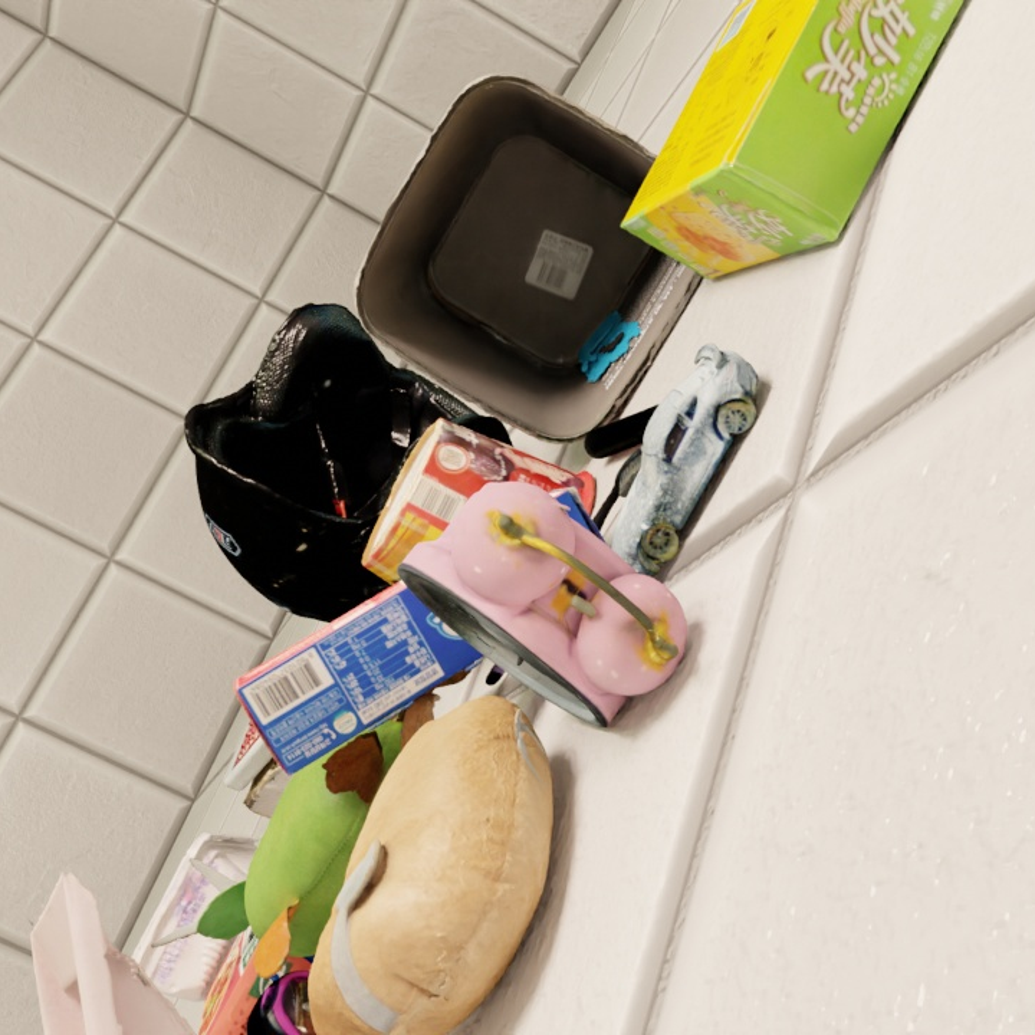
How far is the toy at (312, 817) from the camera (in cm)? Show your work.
Opposite edges: (433, 692), (256, 963)
Physical size ≈ 19.8 cm
Apparent size = sqrt((433 - 256)^2 + (963 - 692)^2) = 324 px
Focal length ≈ 1320 px
Distance = focal length * physical size / apparent size = 1320 * 19.8 / 324 = 80.7 cm
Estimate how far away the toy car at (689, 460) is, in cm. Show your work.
Opposite edges: (742, 356), (624, 559)
Physical size ≈ 11.4 cm
Apparent size = sqrt((742 - 624)^2 + (559 - 356)^2) = 235 px
Distance = focal length * physical size / apparent size = 1320 * 11.4 / 235 = 64.0 cm
